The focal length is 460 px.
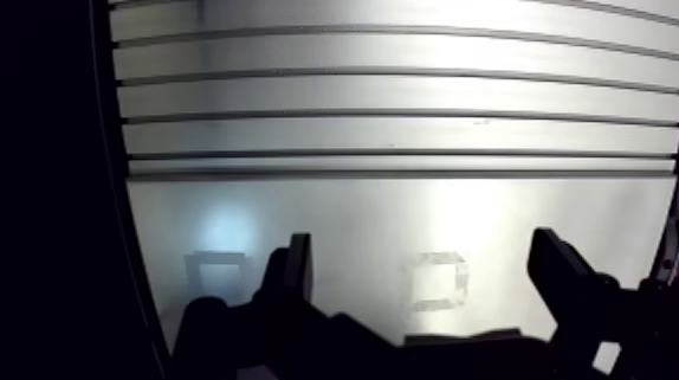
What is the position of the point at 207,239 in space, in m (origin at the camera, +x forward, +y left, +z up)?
(0.591, 0.177, -0.067)

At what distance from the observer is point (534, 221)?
0.580 metres

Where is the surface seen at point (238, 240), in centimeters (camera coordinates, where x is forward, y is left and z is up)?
(59.3, 13.4, -6.8)

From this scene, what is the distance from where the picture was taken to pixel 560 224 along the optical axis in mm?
579

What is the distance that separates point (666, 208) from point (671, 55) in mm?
234

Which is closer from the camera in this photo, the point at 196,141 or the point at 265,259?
the point at 196,141

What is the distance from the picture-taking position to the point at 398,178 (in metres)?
0.557

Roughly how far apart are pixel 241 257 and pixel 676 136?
2.160 ft

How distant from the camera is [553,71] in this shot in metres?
0.509

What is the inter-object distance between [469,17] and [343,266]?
0.359 m

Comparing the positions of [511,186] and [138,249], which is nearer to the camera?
[511,186]

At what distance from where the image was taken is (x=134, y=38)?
0.497 m

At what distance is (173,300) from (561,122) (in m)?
0.600

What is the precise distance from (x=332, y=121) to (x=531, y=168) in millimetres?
267

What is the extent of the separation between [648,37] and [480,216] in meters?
0.347

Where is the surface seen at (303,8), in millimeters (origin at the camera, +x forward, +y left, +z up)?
(488, 41, 206)

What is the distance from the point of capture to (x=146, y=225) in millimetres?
582

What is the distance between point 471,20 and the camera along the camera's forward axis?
1.605 feet

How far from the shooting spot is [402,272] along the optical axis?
0.611m

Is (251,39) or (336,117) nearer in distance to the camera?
(251,39)

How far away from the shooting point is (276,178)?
560 millimetres
